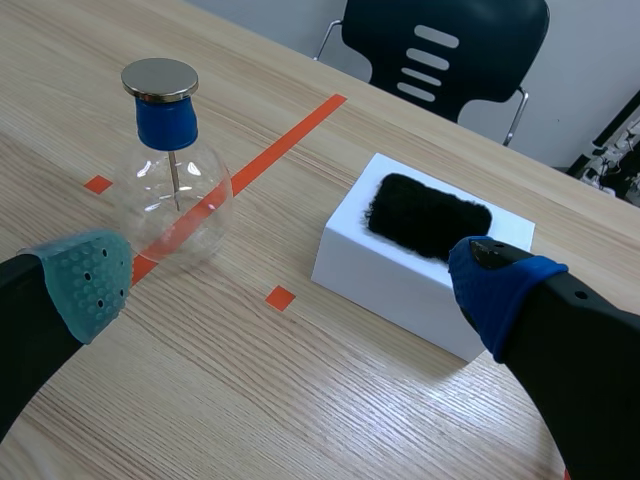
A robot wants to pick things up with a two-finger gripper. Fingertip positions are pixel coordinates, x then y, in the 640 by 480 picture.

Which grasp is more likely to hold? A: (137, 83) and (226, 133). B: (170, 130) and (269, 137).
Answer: A

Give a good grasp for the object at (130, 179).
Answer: [[113, 131], [218, 124]]

